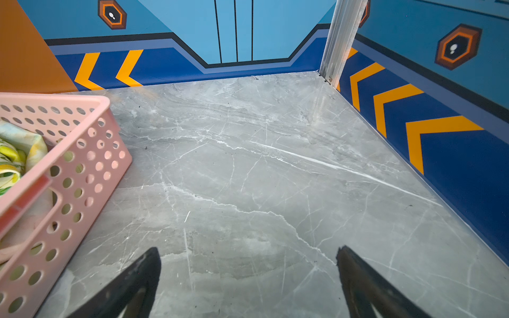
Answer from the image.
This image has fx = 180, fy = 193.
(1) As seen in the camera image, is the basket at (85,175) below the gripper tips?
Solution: No
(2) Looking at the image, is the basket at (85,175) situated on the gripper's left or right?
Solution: Left
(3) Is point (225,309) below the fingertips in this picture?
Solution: Yes
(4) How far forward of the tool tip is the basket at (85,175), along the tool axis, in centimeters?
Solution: 7.7 centimeters
